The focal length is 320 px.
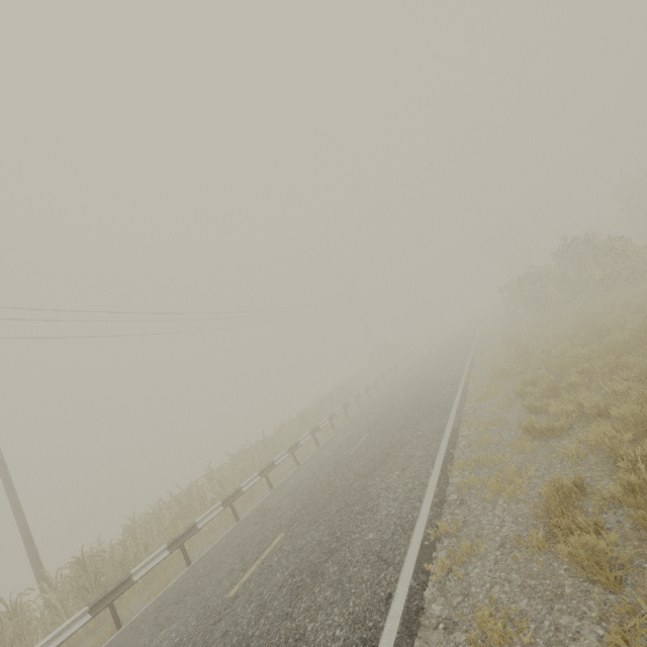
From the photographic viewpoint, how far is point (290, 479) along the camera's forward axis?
1228cm

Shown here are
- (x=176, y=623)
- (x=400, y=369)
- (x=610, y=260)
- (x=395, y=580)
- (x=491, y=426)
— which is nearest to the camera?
(x=395, y=580)

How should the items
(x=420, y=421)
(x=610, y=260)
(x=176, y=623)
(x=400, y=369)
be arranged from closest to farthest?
(x=176, y=623), (x=420, y=421), (x=610, y=260), (x=400, y=369)

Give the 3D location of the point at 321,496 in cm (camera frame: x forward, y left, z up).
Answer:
(851, 4, -456)

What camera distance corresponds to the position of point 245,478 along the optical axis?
15.1 meters

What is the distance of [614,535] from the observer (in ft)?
9.89

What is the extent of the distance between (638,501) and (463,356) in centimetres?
1778

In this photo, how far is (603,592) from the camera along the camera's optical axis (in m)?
3.05

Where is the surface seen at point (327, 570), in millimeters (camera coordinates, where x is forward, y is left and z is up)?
(5238, -57, -4002)

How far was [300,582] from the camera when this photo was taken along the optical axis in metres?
5.25

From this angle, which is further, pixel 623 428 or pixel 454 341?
pixel 454 341

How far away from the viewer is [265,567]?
6.31 meters

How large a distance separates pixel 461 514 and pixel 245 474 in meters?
12.1

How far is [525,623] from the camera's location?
311 cm

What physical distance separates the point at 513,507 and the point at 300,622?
3420mm

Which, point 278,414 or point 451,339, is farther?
point 278,414

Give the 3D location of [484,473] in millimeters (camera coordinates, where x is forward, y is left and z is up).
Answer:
(6133, -3057, -2846)

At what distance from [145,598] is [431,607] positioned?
334 inches

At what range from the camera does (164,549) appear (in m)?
8.81

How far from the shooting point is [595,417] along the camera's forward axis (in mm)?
5852

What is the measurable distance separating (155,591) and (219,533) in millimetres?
2435

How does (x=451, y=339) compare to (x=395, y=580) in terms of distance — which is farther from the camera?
(x=451, y=339)
